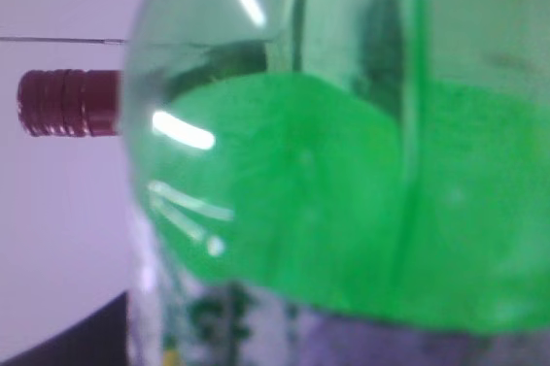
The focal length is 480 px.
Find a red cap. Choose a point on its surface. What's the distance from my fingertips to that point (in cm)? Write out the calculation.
Where the fingertips would meet: at (322, 261), depth ≈ 12.0 cm
Red cap: at (67, 103), depth ≈ 20.2 cm
Forward = object depth - fingertip depth = 20.2 - 12.0 = 8.2 cm
Right of the fingertips ≈ -10.6 cm
Down from the fingertips ≈ -4.5 cm
Distance = sqrt(forward^2 + right^2 + down^2) = sqrt(8.2^2 + (-10.6)^2 + (-4.5)^2) = 14.1 cm
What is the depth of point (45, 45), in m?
0.399
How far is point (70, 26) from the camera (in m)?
0.397
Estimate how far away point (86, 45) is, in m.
0.403
